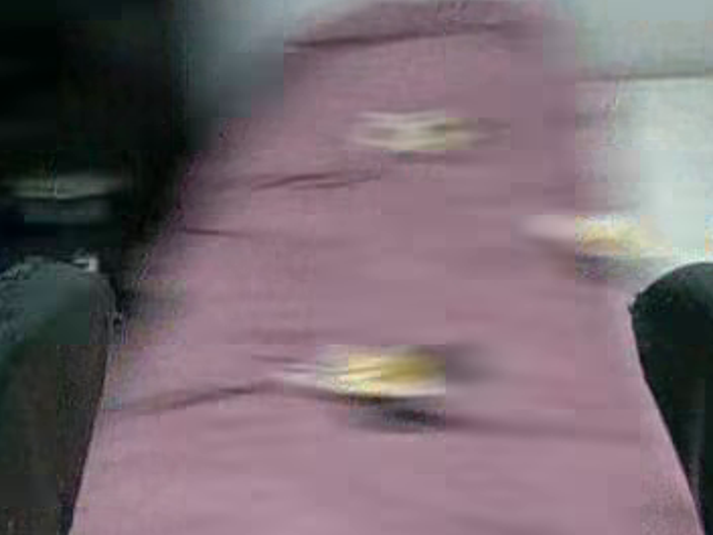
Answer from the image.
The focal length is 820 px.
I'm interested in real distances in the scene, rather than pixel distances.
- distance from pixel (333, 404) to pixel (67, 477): 693 mm.
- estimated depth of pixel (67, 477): 91 mm.
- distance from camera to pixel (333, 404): 776 mm.
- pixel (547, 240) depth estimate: 1021 mm.
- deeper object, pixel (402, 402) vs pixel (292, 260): Pixel (292, 260).
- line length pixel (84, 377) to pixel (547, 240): 964 mm.
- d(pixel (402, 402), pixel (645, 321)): 678 mm.
